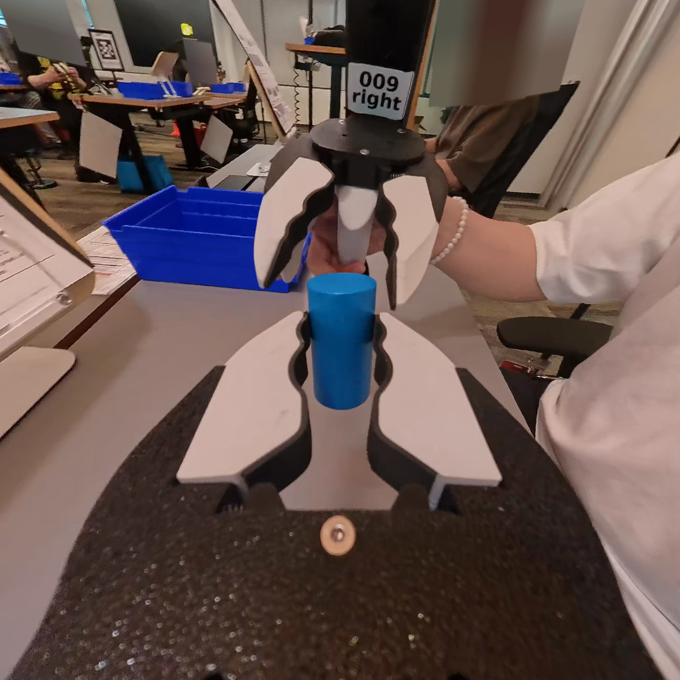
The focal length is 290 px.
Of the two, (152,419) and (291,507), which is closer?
(291,507)

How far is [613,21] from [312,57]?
280.9 cm

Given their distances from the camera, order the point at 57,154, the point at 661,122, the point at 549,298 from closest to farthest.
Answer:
the point at 549,298
the point at 661,122
the point at 57,154

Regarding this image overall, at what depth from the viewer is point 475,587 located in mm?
43

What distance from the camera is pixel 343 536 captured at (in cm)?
5.2

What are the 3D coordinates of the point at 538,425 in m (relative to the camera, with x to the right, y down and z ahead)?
(0.268, 0.116, 0.386)

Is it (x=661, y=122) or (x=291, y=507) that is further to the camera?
(x=661, y=122)

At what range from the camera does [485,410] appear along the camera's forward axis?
7.7 cm

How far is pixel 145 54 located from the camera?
498.4 centimetres

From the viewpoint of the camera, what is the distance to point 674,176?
277mm

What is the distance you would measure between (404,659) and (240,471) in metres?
0.04

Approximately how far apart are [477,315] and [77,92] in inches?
153.27

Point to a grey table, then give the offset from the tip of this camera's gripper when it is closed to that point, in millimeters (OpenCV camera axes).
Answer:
(191, 368), offset (-190, 47, 222)

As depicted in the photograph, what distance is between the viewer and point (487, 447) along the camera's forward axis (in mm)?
68

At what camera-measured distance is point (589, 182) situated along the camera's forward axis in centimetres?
301.8

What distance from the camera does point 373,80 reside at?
0.17 metres

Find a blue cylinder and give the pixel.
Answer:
[340,342]

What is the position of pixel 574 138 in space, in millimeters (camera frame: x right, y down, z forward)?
(2459, -2114, 2990)

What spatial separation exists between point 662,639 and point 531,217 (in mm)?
3773
